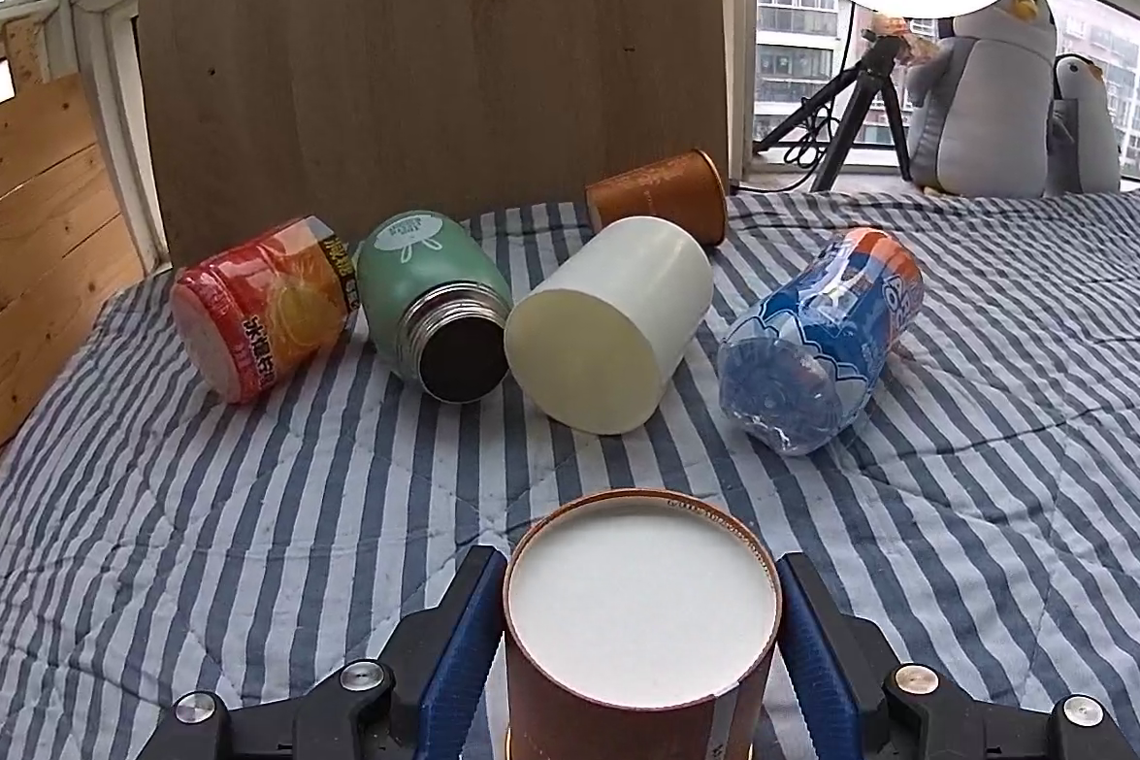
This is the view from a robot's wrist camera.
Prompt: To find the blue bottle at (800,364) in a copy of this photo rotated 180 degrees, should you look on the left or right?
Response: left

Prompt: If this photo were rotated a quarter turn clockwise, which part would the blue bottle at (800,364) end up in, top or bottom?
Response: bottom

